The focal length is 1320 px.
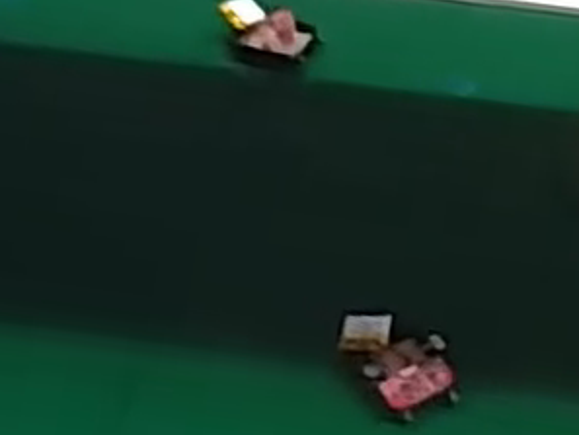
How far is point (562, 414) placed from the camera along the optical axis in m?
0.54

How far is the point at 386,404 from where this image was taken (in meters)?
0.55

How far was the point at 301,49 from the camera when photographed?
731 mm

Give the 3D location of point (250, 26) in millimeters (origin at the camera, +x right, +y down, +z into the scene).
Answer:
(-21, -106, 737)

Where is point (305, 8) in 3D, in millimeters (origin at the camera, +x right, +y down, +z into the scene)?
(9, -117, 743)

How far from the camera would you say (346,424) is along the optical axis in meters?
0.55

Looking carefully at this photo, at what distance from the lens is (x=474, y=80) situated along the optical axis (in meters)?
0.75

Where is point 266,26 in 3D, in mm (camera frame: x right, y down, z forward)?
(-12, -106, 736)

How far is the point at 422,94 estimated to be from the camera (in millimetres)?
741

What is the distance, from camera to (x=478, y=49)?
754mm

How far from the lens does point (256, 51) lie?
0.73 meters

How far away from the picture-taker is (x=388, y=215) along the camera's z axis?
2.503ft
